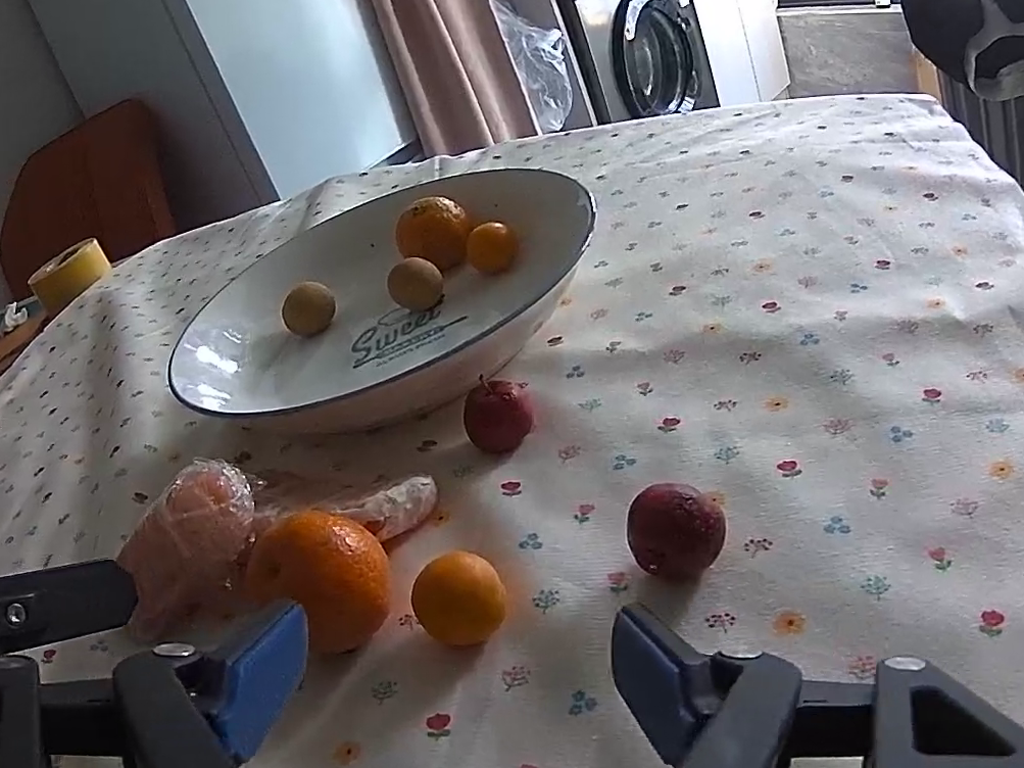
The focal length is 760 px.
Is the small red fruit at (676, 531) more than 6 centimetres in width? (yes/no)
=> no
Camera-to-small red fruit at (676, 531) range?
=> approximately 18.3 centimetres
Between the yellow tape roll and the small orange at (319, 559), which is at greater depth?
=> the yellow tape roll
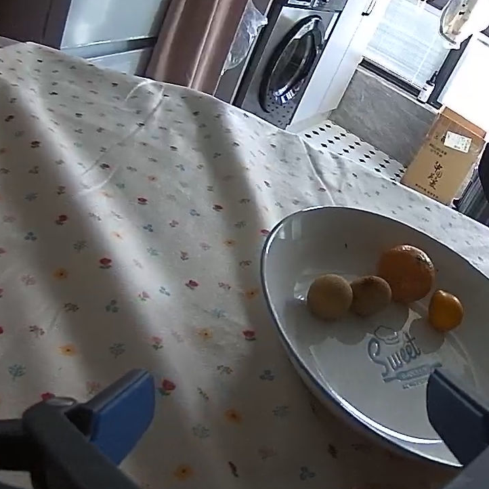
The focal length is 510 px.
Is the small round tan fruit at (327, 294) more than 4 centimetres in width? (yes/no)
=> no
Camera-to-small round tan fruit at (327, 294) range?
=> approximately 29.3 centimetres
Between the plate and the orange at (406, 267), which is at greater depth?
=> the orange
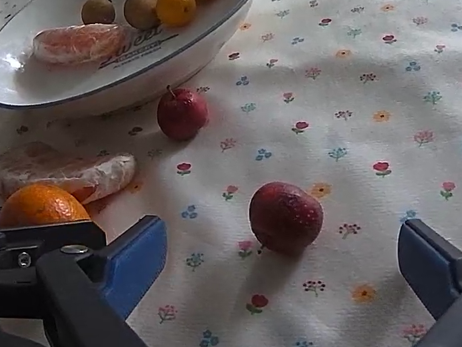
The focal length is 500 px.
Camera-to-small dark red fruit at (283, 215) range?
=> approximately 16.6 centimetres
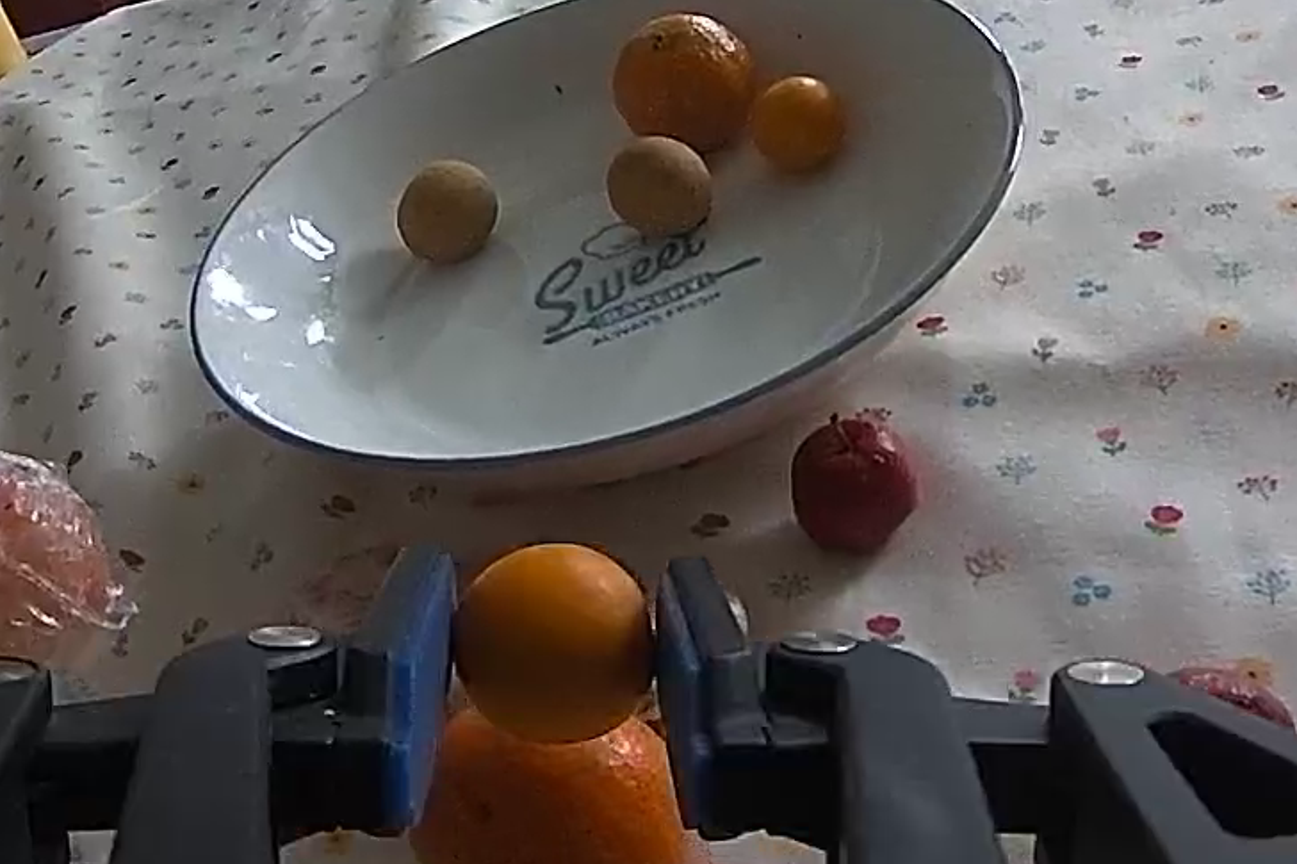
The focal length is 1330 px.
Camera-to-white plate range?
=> approximately 31.1 centimetres
